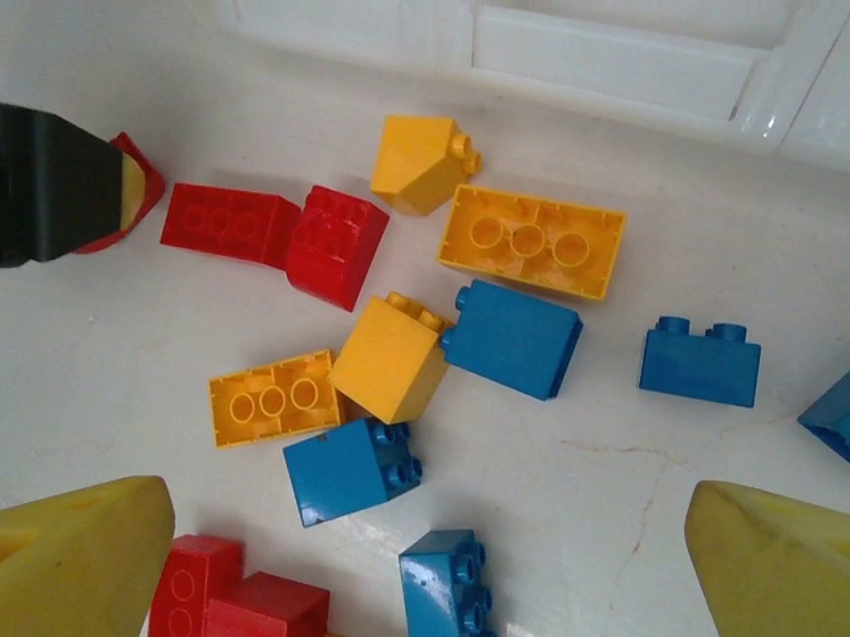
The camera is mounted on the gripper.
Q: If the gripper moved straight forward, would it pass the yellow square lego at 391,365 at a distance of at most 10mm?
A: No
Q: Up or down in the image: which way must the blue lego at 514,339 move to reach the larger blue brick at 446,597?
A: down
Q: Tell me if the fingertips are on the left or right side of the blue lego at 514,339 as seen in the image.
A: left
